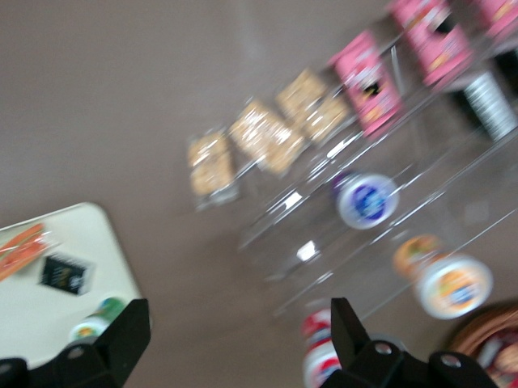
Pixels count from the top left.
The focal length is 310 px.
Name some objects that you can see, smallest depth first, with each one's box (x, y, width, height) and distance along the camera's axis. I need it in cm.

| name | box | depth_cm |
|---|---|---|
| pink snack packet | [388, 0, 84, 86] | 40.8 |
| pink snack packet | [329, 32, 73, 104] | 42.0 |
| cracker packet | [275, 69, 75, 75] | 45.2 |
| cracker packet | [229, 99, 77, 77] | 46.4 |
| cracker packet | [188, 130, 51, 79] | 47.4 |
| clear acrylic rack | [240, 12, 278, 305] | 50.6 |
| brown wicker basket | [446, 301, 72, 57] | 50.9 |
| white tray | [0, 203, 141, 165] | 57.0 |

